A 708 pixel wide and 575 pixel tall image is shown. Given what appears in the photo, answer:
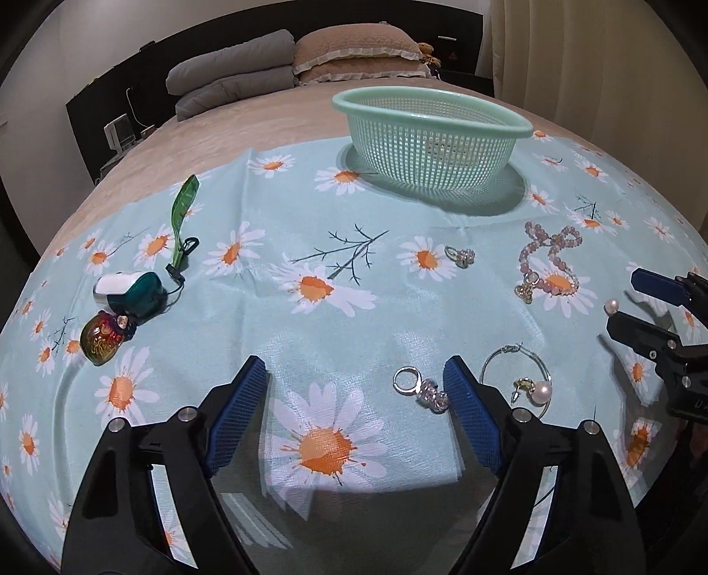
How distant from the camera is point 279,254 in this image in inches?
7.29

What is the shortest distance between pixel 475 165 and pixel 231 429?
0.240 metres

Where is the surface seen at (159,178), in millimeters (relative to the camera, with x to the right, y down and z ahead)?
(-334, -188, 353)

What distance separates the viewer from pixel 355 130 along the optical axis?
0.223 m

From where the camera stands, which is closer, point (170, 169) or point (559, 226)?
point (559, 226)

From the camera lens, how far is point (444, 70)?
121.4cm

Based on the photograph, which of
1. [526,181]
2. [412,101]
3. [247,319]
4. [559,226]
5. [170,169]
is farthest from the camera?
[170,169]

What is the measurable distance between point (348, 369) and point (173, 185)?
36.0 centimetres

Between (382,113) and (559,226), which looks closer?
(382,113)

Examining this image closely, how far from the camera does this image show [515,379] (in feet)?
0.383

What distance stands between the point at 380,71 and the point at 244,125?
100.5 cm

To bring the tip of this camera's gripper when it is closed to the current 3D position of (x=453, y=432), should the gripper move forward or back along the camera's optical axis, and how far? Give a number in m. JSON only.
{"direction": "back", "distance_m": 0.026}

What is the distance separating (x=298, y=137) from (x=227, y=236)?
22.6 centimetres

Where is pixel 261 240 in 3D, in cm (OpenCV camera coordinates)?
(-6.9, -3.5, 19.5)

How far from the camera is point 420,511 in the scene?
0.084 meters

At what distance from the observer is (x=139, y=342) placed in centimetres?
14.1

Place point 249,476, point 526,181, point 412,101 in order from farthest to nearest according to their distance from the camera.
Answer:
point 412,101
point 526,181
point 249,476

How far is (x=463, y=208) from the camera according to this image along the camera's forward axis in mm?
218

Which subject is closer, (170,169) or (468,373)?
(468,373)

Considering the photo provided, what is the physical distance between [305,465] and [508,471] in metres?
0.084

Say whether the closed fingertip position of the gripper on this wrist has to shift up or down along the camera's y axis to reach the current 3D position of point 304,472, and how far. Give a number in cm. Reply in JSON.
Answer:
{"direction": "down", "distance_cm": 4.4}

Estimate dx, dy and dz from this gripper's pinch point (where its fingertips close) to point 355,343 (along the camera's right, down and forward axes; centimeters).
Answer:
(0.1, -0.7, 0.7)

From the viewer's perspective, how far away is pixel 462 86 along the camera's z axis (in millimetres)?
1254

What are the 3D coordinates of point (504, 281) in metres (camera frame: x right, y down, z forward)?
(0.100, -0.004, 0.161)

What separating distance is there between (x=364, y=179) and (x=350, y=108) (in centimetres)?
7.2

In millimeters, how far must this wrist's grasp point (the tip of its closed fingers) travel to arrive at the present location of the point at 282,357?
36

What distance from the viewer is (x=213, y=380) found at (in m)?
0.123
